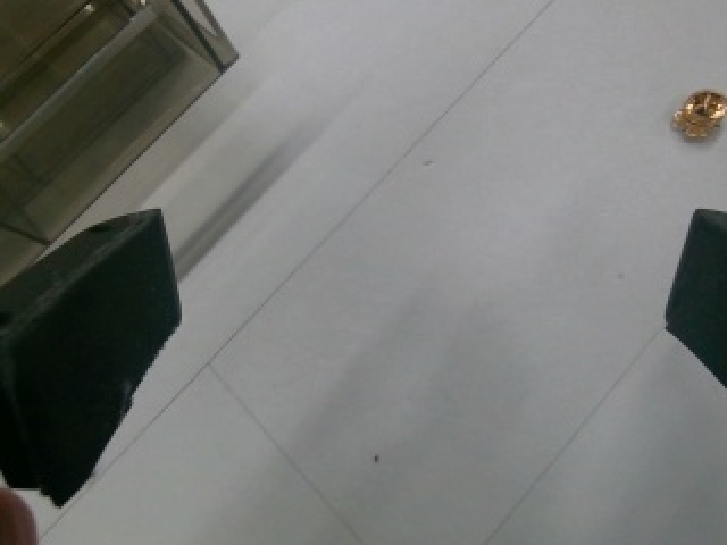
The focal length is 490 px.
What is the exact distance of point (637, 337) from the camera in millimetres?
125

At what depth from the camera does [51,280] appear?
6.5cm

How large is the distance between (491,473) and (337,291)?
0.222 ft

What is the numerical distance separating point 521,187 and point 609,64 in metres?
0.052

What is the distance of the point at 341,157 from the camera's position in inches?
6.71

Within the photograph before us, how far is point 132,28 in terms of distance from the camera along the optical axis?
0.403ft

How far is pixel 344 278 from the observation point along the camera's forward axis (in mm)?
154

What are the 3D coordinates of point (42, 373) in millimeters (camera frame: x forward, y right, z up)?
(59, -38, -12)

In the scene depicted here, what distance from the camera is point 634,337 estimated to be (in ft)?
0.412

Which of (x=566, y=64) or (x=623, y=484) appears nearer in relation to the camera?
(x=623, y=484)

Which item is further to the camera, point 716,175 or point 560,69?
point 560,69

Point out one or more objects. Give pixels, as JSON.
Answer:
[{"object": "smoky transparent drawer box", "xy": [46, 103]}]

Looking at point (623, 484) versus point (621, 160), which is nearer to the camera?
point (623, 484)

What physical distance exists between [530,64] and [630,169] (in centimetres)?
5.1

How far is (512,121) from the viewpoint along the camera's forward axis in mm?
157

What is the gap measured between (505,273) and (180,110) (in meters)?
0.108

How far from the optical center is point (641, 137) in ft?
0.472

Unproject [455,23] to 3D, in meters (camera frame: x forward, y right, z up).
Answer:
(0.177, 0.034, 0.091)
